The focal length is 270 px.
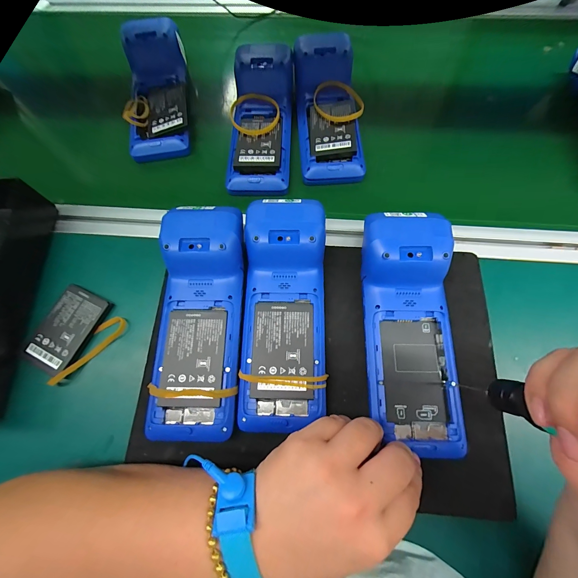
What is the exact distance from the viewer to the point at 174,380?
0.256 meters

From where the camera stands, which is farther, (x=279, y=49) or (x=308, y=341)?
(x=279, y=49)

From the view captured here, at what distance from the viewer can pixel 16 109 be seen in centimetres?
70.7

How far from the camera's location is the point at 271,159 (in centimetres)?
34.1

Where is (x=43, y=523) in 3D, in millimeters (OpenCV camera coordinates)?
(-171, 163, 191)

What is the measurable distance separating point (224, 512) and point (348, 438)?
0.094 meters

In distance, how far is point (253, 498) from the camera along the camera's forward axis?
18.3 cm

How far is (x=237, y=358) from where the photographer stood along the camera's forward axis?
266 mm

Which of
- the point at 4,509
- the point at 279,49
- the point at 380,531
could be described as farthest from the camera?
the point at 279,49

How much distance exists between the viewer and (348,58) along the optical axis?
378mm

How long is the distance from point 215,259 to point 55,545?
235 millimetres

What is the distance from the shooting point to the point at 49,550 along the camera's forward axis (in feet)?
0.600

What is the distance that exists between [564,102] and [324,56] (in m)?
0.358

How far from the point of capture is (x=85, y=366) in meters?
0.293

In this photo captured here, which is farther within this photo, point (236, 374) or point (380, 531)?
point (236, 374)

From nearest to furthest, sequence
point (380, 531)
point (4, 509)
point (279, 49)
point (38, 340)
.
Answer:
point (380, 531) → point (4, 509) → point (38, 340) → point (279, 49)

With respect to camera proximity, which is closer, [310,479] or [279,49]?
[310,479]

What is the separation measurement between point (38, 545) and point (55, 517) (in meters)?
0.015

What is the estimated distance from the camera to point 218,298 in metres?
0.279

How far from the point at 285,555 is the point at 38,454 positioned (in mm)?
279

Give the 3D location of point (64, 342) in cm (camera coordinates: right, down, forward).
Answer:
(-23.8, 5.7, 29.1)

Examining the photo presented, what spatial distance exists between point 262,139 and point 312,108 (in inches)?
3.35

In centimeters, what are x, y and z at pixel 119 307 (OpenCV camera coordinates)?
(-19.6, 2.2, 31.7)
